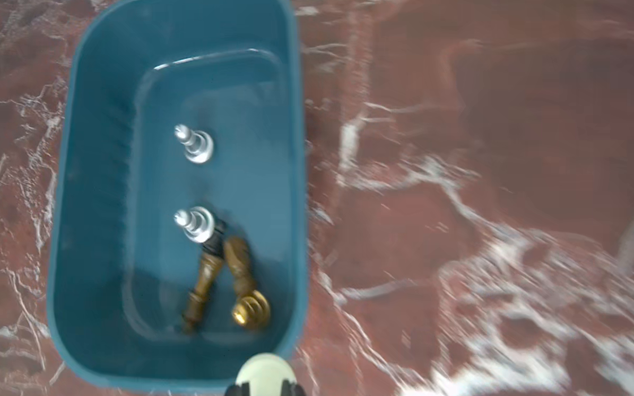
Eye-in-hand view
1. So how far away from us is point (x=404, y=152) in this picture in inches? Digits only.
10.6
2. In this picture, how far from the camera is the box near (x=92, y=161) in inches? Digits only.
9.5
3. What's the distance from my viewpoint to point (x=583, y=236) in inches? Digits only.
9.9
